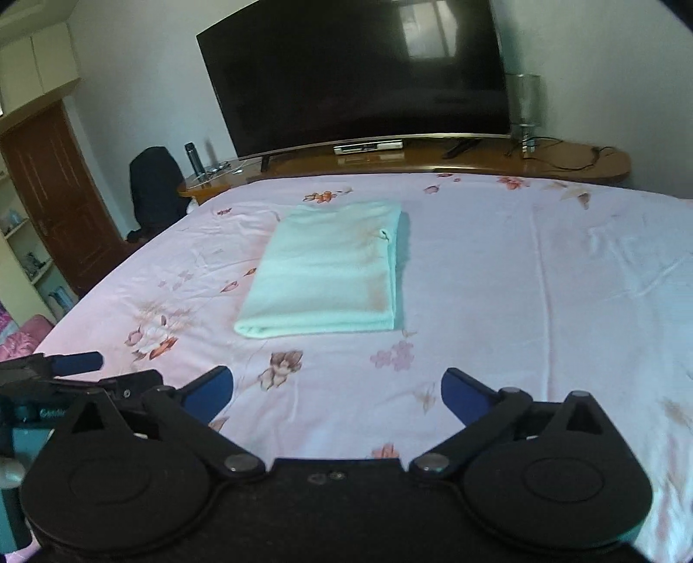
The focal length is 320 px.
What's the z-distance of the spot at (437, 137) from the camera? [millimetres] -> From the viewpoint of this photo, the spot at (437, 137) is 989mm away.
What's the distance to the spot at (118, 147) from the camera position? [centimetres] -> Measured from the camera, the spot at (118, 147) is 216.1cm away.
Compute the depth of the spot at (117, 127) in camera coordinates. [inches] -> The spot at (117, 127) lies at roughly 78.9in from the camera.
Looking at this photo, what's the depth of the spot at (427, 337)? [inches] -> From where the picture was taken, the spot at (427, 337) is about 12.3in away.
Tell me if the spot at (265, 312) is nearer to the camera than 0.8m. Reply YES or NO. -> YES
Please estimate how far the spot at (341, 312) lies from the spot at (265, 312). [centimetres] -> The Euclidean distance from the spot at (341, 312) to the spot at (265, 312) measures 9.0cm.
